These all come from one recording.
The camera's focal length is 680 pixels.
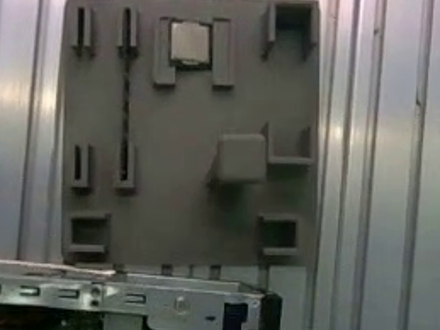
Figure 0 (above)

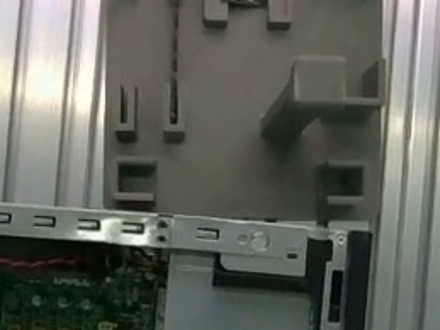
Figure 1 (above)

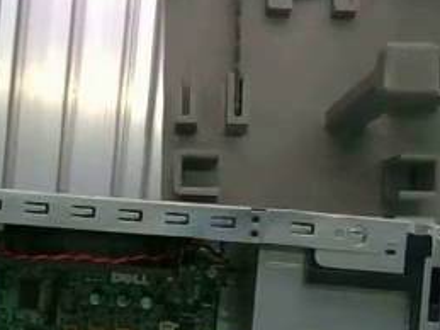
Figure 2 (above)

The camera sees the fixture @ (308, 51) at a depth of 19.8 inches.
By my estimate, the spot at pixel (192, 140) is 19.3 inches from the camera.
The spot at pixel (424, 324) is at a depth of 12.8 inches.
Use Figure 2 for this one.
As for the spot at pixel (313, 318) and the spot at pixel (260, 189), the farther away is the spot at pixel (260, 189).
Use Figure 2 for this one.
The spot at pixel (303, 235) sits 12.7 inches from the camera.
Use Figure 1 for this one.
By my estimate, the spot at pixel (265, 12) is 20.7 inches from the camera.
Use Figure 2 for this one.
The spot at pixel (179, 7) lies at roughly 19.9 inches from the camera.
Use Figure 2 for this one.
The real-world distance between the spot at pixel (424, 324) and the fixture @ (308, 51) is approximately 9.5 inches.
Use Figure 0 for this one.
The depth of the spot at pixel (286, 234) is 20.6 inches.
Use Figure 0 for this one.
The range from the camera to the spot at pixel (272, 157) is 20.4 inches.
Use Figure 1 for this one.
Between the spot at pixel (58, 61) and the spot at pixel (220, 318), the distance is 10.4 inches.
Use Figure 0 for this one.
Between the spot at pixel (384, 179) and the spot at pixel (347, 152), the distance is 1.5 inches.
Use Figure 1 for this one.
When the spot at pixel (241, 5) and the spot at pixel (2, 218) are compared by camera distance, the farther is the spot at pixel (241, 5).
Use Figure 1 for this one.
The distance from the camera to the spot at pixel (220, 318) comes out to 13.7 inches.
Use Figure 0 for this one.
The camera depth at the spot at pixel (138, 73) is 21.9 inches.
